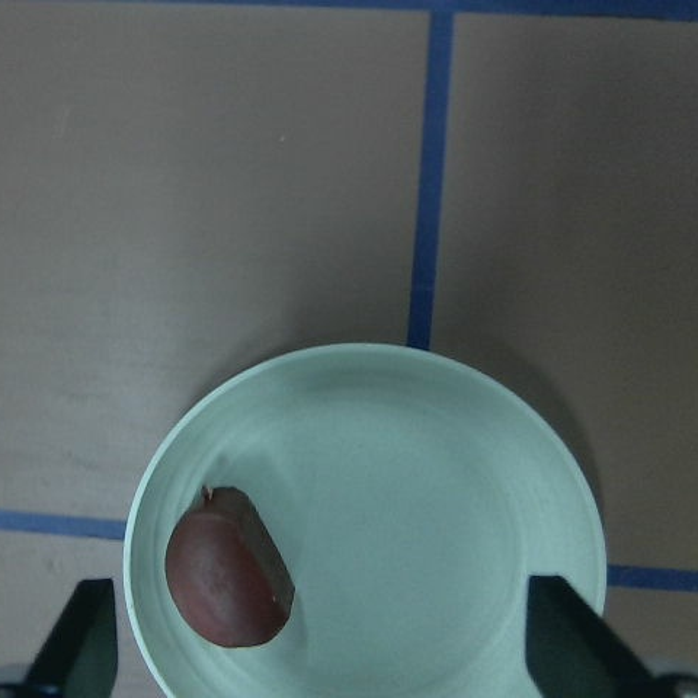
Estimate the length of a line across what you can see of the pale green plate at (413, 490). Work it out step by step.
Real size: about 19.1 cm
Edge pixels: (130, 521), (599, 521)
Size in the image = 599 - 130 = 469 px
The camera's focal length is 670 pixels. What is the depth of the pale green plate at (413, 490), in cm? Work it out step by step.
Distance = focal length * real size / size in the image = 670 * 19.1 / 469 = 27.3 cm
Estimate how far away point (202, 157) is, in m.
0.29
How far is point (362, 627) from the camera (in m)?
0.30
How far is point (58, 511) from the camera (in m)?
0.31
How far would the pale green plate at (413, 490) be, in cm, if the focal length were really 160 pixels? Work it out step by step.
Distance = focal length * real size / size in the image = 160 * 19.1 / 469 = 6.5 cm
